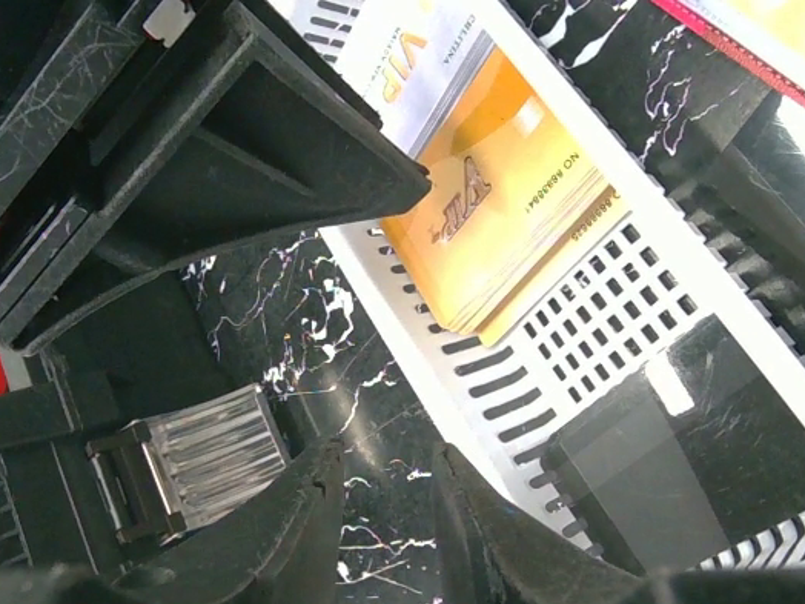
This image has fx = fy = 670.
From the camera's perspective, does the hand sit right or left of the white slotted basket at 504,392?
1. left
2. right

1

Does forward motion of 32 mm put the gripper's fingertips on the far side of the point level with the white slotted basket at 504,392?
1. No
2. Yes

1

